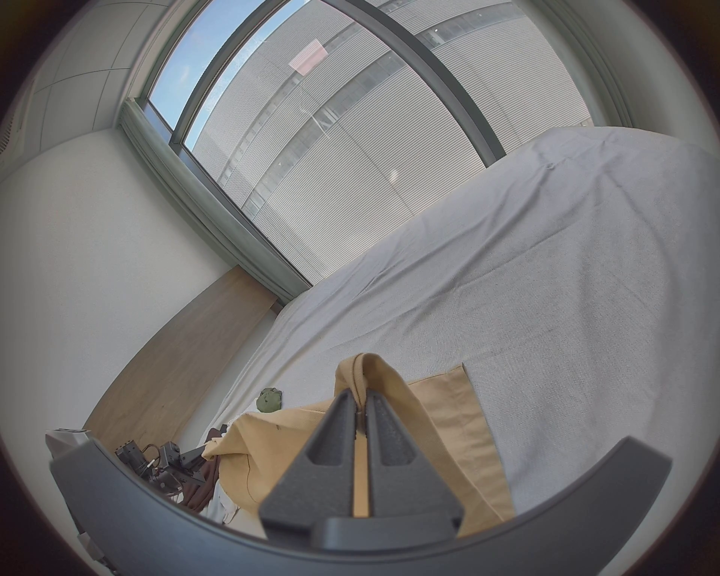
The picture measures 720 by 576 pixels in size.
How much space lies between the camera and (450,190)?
0.92 m

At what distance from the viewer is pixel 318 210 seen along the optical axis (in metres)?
1.13

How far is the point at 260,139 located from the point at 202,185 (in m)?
0.49

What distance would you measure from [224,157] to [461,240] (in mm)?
1538

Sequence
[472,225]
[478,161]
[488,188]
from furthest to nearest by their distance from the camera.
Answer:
[478,161], [488,188], [472,225]

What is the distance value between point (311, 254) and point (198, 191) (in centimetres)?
88.9

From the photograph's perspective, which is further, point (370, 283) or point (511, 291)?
point (370, 283)

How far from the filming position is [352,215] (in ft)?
3.64

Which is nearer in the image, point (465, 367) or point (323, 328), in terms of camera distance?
point (465, 367)

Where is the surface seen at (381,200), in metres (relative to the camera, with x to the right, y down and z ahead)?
(0.125, -0.496, 1.028)

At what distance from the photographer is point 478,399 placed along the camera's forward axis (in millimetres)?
171

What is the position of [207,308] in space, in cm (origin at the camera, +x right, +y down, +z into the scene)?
(-89.5, 11.1, 95.8)

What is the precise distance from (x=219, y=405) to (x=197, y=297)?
621 millimetres

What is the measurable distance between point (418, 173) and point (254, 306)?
129.0cm

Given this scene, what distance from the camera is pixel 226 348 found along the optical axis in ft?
3.06

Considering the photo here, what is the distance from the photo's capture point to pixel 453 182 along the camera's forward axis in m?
0.89

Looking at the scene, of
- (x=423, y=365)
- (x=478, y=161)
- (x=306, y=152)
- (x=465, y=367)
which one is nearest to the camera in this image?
(x=465, y=367)

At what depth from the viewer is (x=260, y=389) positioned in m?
0.57

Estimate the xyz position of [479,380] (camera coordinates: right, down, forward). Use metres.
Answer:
(0.136, 0.103, 0.185)

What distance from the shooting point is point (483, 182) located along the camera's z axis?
590 mm

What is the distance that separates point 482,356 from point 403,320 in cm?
17.4

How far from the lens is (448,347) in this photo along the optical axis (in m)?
0.25

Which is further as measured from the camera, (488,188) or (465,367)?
(488,188)
